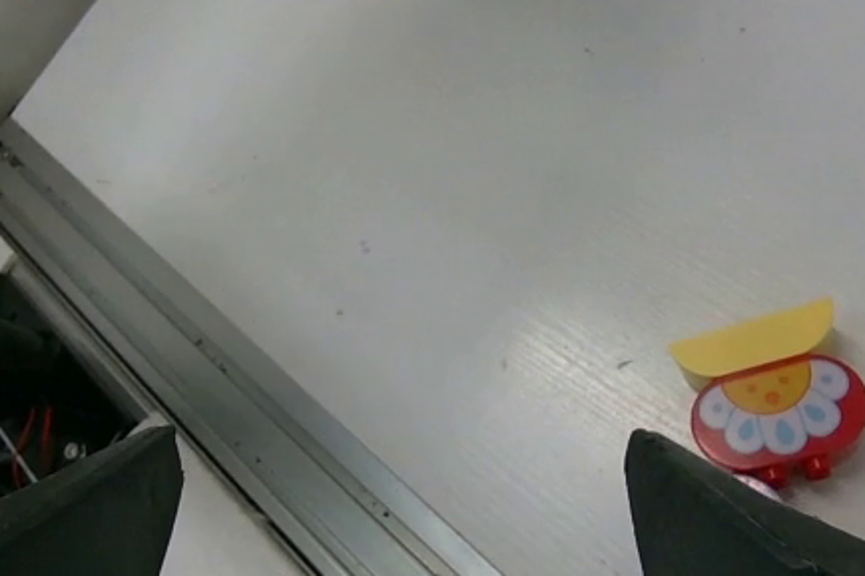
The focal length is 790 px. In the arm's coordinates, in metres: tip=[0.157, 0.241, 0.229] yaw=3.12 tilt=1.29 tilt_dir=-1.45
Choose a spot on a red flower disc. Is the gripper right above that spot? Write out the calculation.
Red flower disc: at (780, 411)
Going straight down, the gripper lands at: (645, 568)
Error right in the picture ~ 0.062 m
Error up in the picture ~ 0.051 m
Picture right, in the arm's axes = (cos(yaw), sin(yaw)) = (cos(3.12), sin(3.12)) = (-1.000, 0.022)
Picture up, in the arm's axes = (-sin(yaw), cos(yaw)) = (-0.022, -1.000)
Move = error right * picture right + error up * picture up = 0.062 * (-1.000, 0.022) + 0.051 * (-0.022, -1.000) = (-0.063, -0.050) m
Goal = tip + move = (0.157, 0.241) + (-0.063, -0.050) = (0.094, 0.191) m
Length of the move = sqrt((-0.063)**2 + (-0.050)**2) = 0.080 m
Lined up (within 0.02 m)? 0.080 >= 0.02, so no
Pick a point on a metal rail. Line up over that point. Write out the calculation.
Metal rail: at (373, 535)
Going straight down, the gripper lands at: (645, 568)
Error right in the picture ~ -0.134 m
Error up in the picture ~ 0.023 m
Picture right, in the arm's axes = (cos(yaw), sin(yaw)) = (cos(3.12), sin(3.12)) = (-1.000, 0.022)
Picture up, in the arm's axes = (-sin(yaw), cos(yaw)) = (-0.022, -1.000)
Move = error right * picture right + error up * picture up = -0.134 * (-1.000, 0.022) + 0.023 * (-0.022, -1.000) = (0.133, -0.026) m
Goal = tip + move = (0.157, 0.241) + (0.133, -0.026) = (0.290, 0.215) m
Length of the move = sqrt(0.133**2 + (-0.026)**2) = 0.136 m
Lined up to begin with (within 0.02 m)? 0.136 >= 0.02, so no
